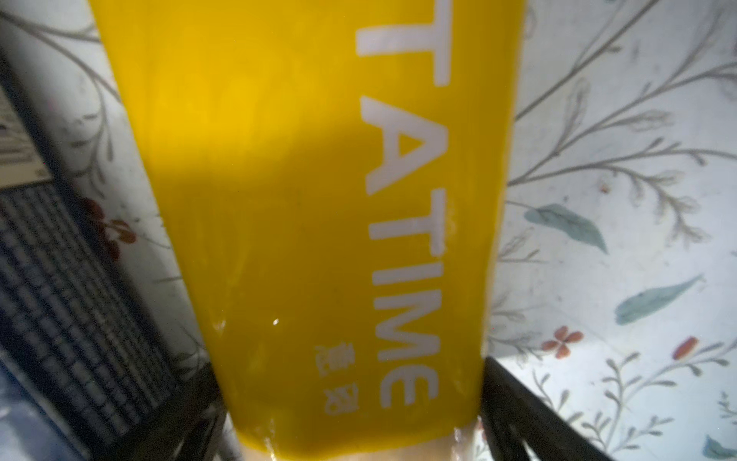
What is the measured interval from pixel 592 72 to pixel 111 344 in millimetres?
148

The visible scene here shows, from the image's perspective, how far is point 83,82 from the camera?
6.4cm

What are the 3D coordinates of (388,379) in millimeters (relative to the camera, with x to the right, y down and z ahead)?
(8, 36, 65)

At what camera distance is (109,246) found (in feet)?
0.26

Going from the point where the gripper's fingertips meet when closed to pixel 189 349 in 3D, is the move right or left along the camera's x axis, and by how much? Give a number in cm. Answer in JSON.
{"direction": "left", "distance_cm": 5.9}

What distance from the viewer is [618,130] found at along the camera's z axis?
0.07 m

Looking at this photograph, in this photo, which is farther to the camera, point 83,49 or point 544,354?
point 544,354

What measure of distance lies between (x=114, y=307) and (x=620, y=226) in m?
0.16

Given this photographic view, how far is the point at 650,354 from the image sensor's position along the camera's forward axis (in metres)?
0.10

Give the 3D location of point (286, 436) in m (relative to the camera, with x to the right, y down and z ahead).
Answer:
(-0.018, 0.053, 0.070)

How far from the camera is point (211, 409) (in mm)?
82

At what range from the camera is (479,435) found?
0.12 m

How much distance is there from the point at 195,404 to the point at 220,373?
0.02 meters

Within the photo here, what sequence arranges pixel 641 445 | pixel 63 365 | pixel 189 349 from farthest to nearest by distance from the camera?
pixel 641 445 → pixel 189 349 → pixel 63 365

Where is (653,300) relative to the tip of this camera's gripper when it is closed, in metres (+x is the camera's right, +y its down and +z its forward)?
(0.112, -0.024, 0.002)

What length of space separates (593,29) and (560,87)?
0.045ft

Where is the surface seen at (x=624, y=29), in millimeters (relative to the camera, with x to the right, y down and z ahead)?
(70, -47, 67)

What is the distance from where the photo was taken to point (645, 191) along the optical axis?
8.2 cm

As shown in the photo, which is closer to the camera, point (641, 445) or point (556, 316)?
point (556, 316)

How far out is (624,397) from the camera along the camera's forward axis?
112 millimetres

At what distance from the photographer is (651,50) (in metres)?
0.07

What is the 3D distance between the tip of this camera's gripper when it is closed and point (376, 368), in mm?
36

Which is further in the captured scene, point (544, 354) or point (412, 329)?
point (544, 354)

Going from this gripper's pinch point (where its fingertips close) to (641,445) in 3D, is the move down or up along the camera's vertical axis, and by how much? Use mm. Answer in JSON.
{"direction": "down", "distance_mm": 48}

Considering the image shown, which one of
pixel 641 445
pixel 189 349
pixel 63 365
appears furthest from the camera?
pixel 641 445

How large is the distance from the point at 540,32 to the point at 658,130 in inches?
1.86

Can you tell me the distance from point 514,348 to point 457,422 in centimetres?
4.3
